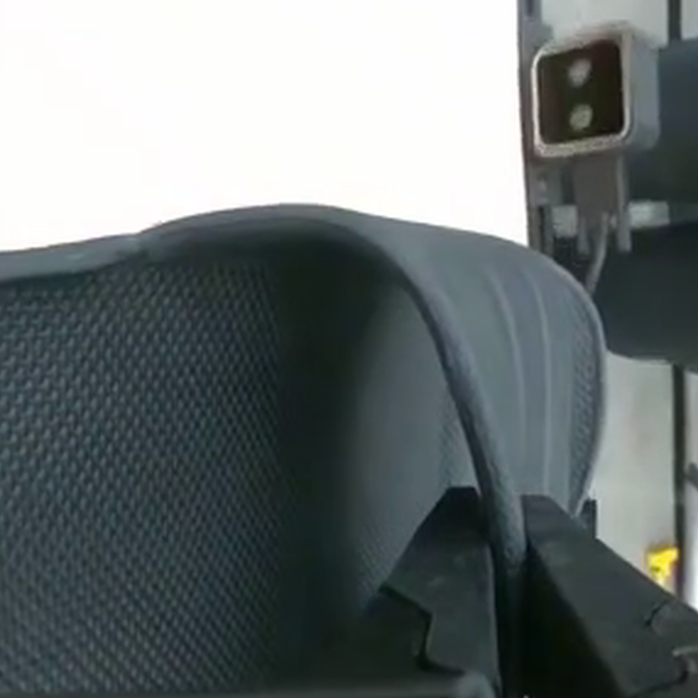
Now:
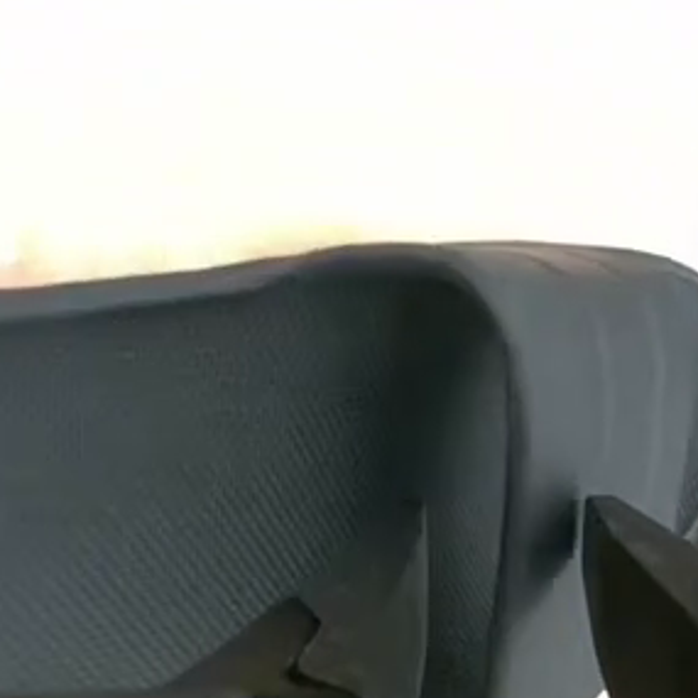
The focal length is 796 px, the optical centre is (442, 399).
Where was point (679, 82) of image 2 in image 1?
[474, 144]
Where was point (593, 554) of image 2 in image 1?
on the gripper
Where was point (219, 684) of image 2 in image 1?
on the gripper
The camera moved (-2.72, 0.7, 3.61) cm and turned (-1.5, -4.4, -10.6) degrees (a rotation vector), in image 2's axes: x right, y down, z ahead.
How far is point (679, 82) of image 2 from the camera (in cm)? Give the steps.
Same point in image 1: (474, 144)
Lens distortion: small
Without the rotation = (474, 144) rotated by (1.5, 4.4, 10.6) degrees = (585, 135)
Shift in x = 585 - 679 = -94 px
Pixels from centre = 585 - 442 = 143 px
Depth = (focal length * move right - pixels from centre * move ahead) / shift = (796 * (-2.72) - 143 * 3.61) / (-94) = (-2165.12 - 516.23) / (-94) = -2681.35 / (-94) = 28.5 cm
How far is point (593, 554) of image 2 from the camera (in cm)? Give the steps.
Same point in image 1: it moves with the camera, so can't triangulate
Depth ≈ 9.9 cm
